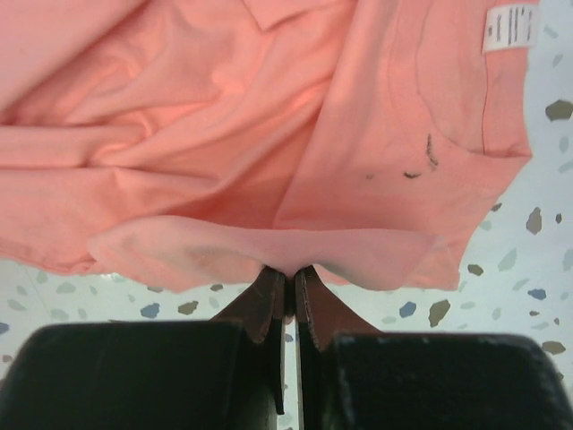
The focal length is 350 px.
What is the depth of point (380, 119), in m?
0.234
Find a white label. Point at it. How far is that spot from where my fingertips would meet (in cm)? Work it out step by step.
Where the fingertips would meet: at (290, 263), depth ~ 14.9 cm
White label: at (509, 27), depth ~ 22.4 cm
Forward = object depth - fingertip depth = 22.4 - 14.9 = 7.5 cm
Right of the fingertips ~ 14.1 cm
Down from the fingertips ~ -14.2 cm
Total distance = sqrt(forward**2 + right**2 + down**2) = sqrt(7.5**2 + 14.1**2 + (-14.2)**2) = 21.4 cm
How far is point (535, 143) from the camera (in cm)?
24.7
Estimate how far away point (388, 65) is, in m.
0.225
